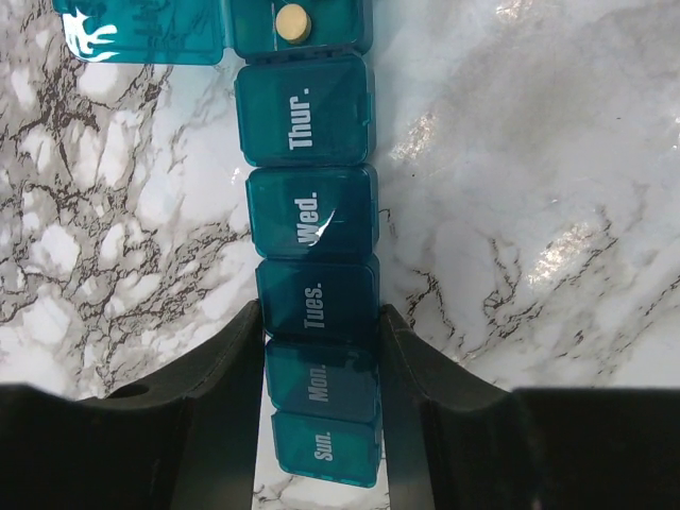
Q1. Give the depth of the small yellow pill relative to the camera. I need it in centimetres. Roughly is fine.
A1. 11

Q2. What's the end-to-end length of the teal pill organiser seen at (310,213)? I need it in centimetres. Roughly is fine.
A2. 4

Q3. What's the teal pill organiser seen at (310,213)'s width? I need it in centimetres. Roughly is fine.
A3. 3

